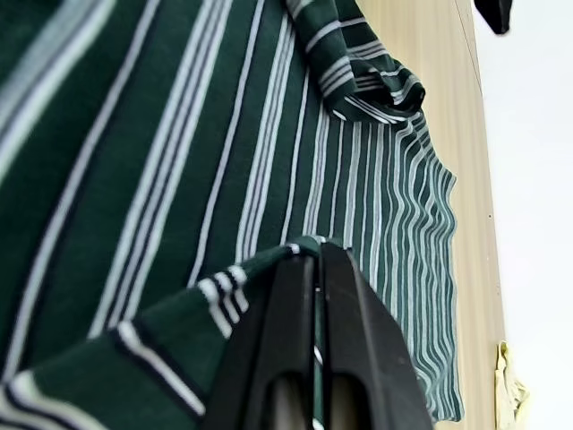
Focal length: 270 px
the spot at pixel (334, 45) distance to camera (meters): 0.159
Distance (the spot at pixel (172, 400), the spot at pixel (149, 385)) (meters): 0.009
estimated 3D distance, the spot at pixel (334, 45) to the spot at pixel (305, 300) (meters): 0.156
